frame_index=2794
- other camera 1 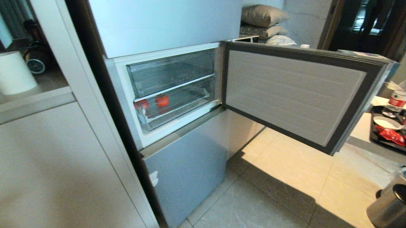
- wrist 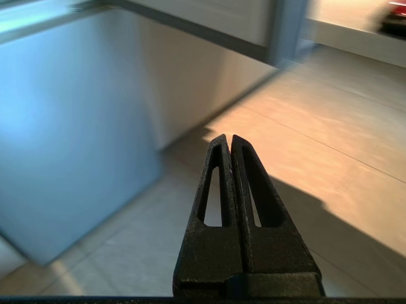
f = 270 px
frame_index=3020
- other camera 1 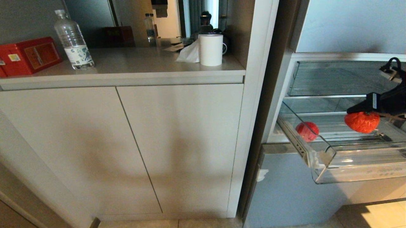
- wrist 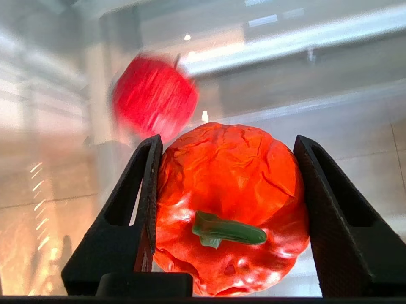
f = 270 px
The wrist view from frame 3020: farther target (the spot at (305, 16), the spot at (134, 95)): the spot at (305, 16)
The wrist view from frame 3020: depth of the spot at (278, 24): 0.30 metres
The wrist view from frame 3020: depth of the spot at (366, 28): 0.29 metres
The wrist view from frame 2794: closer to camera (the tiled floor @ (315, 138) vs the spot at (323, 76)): the tiled floor @ (315, 138)
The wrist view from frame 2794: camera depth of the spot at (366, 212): 1.20 metres
